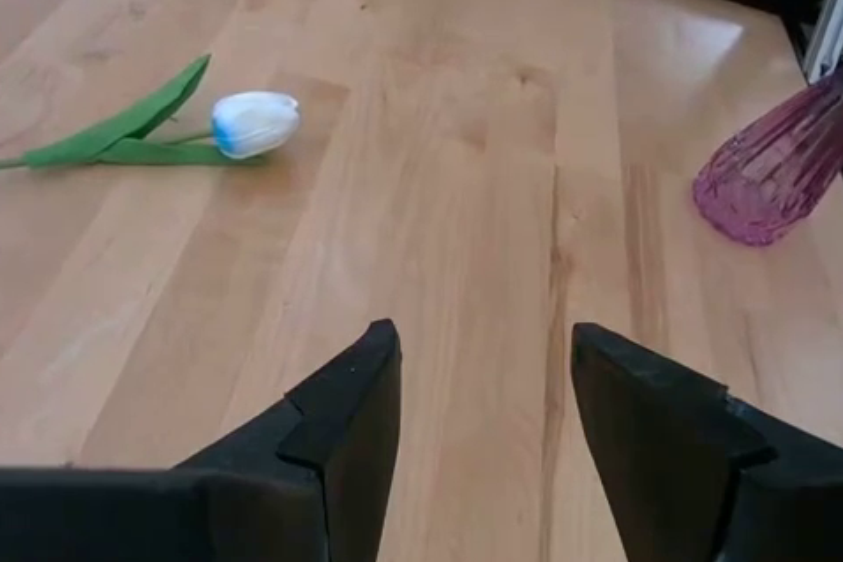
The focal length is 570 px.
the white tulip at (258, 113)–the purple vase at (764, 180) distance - 30 cm
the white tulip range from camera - 30 cm
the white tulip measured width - 4 cm
